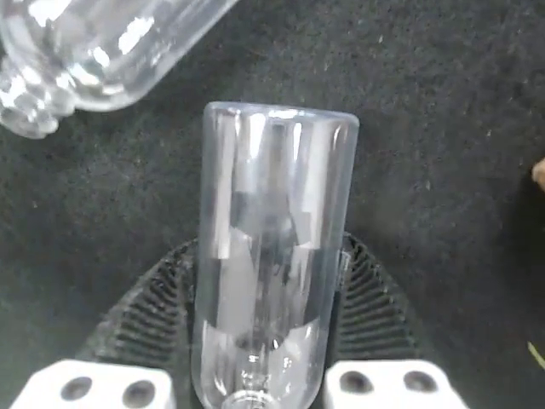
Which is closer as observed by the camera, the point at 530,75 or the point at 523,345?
the point at 530,75

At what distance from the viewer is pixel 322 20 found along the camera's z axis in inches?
4.65

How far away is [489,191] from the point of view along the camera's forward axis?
0.13 metres

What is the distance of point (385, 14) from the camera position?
0.12 meters

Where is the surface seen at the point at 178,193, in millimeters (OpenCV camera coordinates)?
(-31, -2, 133)

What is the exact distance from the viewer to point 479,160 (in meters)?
0.12

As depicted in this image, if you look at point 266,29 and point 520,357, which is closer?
point 266,29

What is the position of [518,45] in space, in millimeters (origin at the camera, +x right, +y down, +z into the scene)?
(75, -47, 117)

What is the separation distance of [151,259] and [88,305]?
3.1 centimetres

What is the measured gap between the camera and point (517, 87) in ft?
0.39

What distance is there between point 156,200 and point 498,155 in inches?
4.49

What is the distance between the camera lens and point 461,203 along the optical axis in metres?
0.13

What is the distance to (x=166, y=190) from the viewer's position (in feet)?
0.44

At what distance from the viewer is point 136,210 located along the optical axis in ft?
0.45

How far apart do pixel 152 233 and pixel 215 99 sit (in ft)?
0.17

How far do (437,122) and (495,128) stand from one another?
0.02 meters

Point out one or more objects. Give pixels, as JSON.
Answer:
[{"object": "held bottle", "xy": [272, 187]}]
